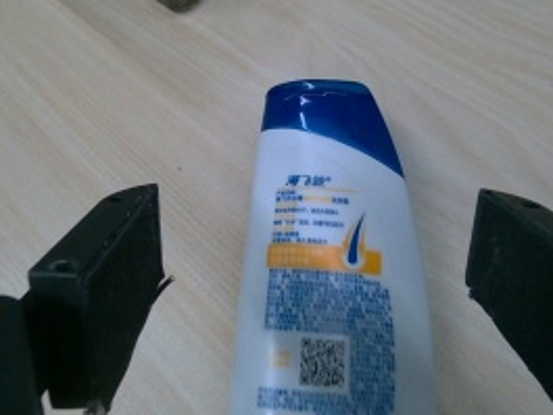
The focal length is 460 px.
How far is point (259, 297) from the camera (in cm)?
13.7
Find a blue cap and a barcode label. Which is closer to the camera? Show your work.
Blue cap: pixel (328, 109), depth ≈ 16.0 cm
Barcode label: pixel (322, 359), depth ≈ 12.5 cm
Compare the depths: 12.5 < 16.0
Answer: barcode label
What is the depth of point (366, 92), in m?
0.165
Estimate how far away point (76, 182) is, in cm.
20.3
